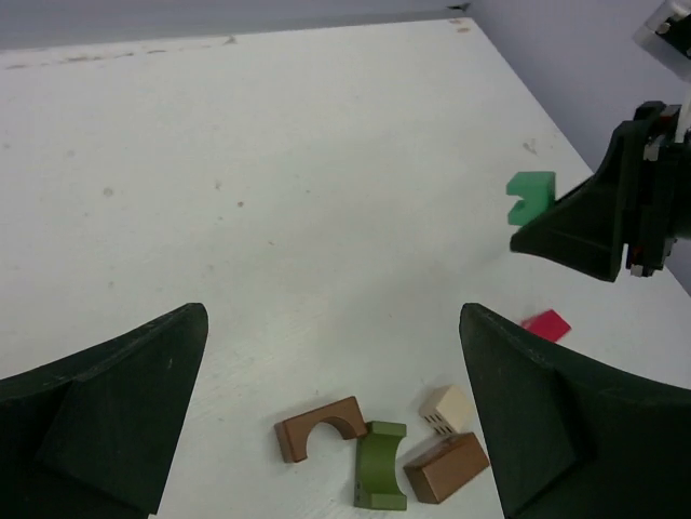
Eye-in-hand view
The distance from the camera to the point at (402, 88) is 56 cm.
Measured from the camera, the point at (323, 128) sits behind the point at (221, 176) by 8 cm.
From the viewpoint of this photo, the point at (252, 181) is 41 cm away.
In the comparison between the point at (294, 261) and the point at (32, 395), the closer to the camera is the point at (32, 395).
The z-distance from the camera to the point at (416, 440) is 36 cm.
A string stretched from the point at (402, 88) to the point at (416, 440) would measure 43 cm.
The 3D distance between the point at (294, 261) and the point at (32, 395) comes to 32 cm.
